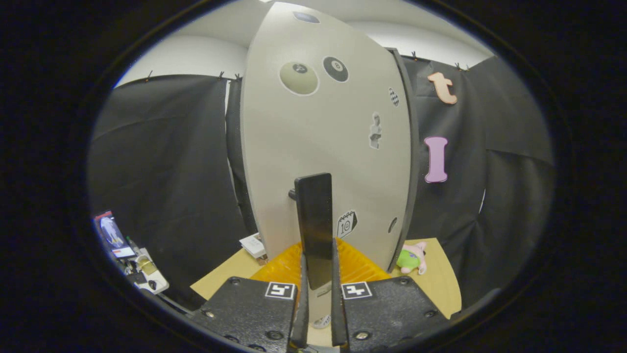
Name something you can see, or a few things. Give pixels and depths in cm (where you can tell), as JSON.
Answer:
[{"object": "cabinet door", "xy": [323, 147]}, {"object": "small square black-and-white marker tag", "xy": [280, 290], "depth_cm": 5.8}]

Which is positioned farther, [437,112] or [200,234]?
[200,234]

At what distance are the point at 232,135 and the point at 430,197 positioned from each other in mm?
1385

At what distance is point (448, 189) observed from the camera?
2.248 ft

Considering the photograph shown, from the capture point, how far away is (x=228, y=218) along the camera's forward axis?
96.4 cm

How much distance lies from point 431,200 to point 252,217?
1.232 metres

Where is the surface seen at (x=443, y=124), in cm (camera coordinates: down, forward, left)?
(-34.5, 61.1, -69.3)

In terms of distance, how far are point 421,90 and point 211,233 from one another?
1.694 m

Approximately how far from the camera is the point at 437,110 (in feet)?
1.966

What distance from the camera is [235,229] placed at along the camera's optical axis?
0.999 metres

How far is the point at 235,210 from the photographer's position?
1015 mm

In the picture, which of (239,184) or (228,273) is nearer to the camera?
(228,273)

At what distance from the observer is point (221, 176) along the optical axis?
3.075ft

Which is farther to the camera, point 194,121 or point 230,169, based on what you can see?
point 230,169

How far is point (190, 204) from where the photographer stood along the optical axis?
2.488 ft

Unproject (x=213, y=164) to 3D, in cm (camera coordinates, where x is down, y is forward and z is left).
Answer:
(-10.8, 88.7, 69.9)

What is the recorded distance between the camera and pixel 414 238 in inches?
33.20

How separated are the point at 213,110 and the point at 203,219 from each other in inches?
34.53
